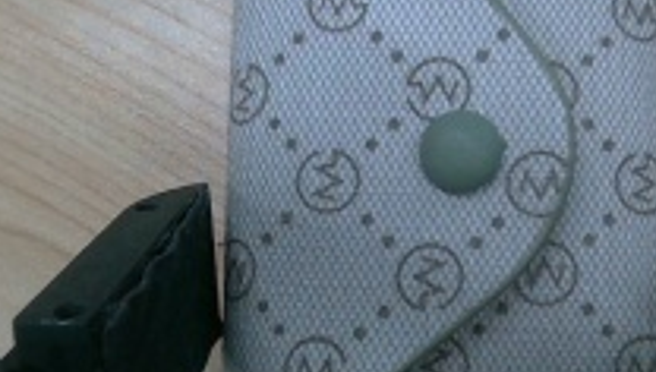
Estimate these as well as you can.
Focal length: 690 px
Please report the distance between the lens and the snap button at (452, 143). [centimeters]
8.5 cm
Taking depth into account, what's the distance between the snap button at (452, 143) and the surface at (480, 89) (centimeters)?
0.8 cm
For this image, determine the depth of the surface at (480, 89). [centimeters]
8.6 cm
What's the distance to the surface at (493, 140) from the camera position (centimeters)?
8.4 cm
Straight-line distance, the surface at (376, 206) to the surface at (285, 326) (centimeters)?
2.0 cm
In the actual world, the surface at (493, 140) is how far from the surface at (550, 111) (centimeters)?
0.8 cm
